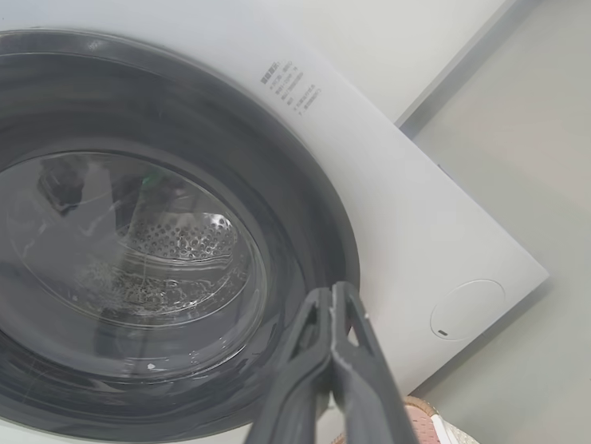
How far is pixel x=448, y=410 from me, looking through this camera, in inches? About 21.5 inches
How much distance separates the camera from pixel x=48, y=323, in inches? About 17.6 inches
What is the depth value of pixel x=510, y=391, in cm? About 47.5 centimetres
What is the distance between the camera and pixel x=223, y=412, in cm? About 45.9 centimetres
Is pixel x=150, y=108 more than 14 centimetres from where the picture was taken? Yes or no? Yes
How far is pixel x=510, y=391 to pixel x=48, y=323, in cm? About 56.7 centimetres
